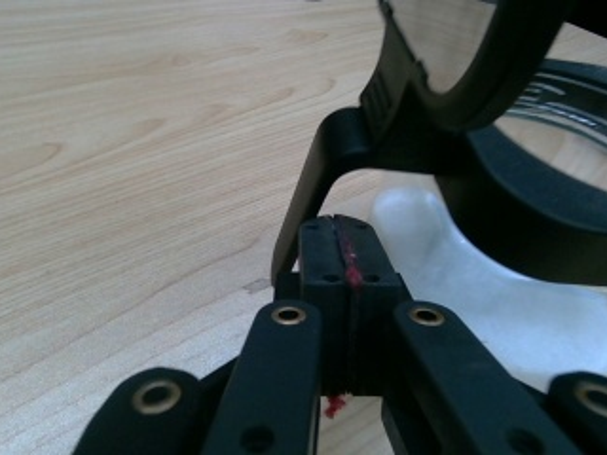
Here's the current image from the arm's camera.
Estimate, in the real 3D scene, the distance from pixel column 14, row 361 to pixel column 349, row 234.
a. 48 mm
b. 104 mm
b. 104 mm
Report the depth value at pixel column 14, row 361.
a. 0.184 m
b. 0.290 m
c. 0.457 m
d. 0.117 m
d. 0.117 m
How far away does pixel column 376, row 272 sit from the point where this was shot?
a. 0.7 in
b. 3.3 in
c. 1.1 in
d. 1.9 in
b. 3.3 in
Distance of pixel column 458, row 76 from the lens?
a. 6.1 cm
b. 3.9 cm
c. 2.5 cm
a. 6.1 cm
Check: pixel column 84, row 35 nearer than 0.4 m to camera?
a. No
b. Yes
b. Yes
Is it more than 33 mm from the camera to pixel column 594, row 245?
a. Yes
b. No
a. Yes
